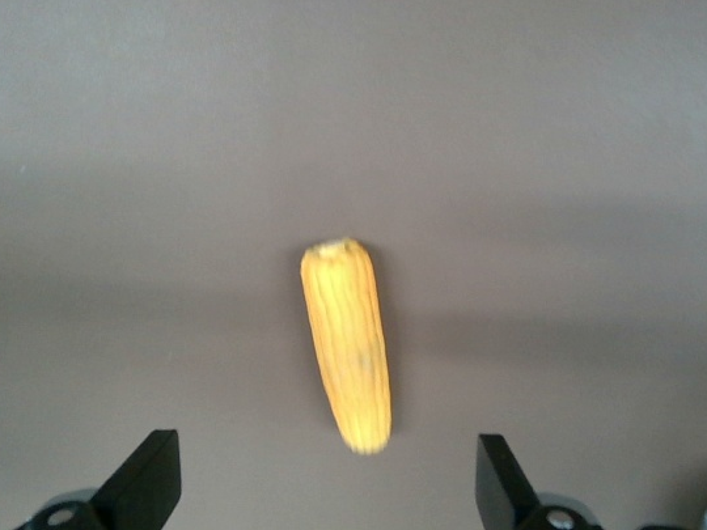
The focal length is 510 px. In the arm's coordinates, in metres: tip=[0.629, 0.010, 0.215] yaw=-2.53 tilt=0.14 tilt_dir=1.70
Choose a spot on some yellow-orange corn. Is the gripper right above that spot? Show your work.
Yellow-orange corn: at (338, 272)
Going straight down, the gripper lands at: (363, 289)
Offset right in the picture ~ -0.017 m
Offset up in the picture ~ 0.012 m
Picture right, in the arm's axes = (cos(yaw), sin(yaw)) = (cos(-2.53), sin(-2.53)) = (-0.819, -0.574)
Picture up, in the arm's axes = (-sin(yaw), cos(yaw)) = (0.574, -0.819)
Move = offset right * picture right + offset up * picture up = -0.017 * (-0.819, -0.574) + 0.012 * (0.574, -0.819) = (0.021, 0.000) m
New position = tip + move = (0.629, 0.010) + (0.021, 0.000) = (0.650, 0.010) m
Distance to move = sqrt(0.021**2 + 0.000**2) = 0.021 m
Lined up (within 0.02 m)? 0.021 >= 0.02, so no
